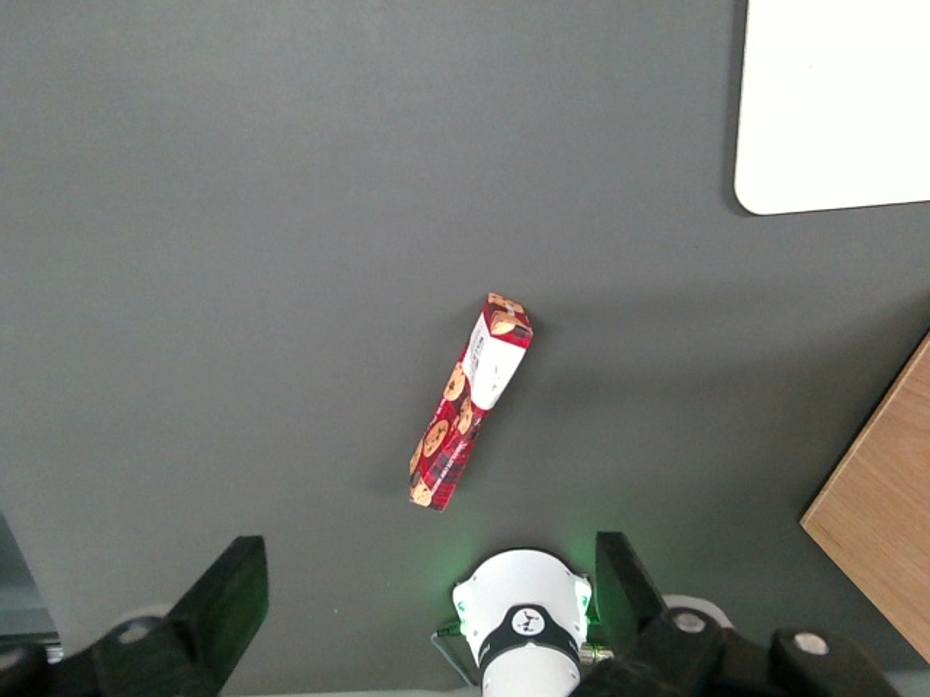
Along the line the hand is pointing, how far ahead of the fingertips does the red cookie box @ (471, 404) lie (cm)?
40.4

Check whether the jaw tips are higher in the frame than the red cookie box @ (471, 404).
no

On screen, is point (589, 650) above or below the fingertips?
below

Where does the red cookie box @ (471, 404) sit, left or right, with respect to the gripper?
right

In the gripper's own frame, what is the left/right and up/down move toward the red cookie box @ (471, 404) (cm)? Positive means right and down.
(1.7, 6.4)

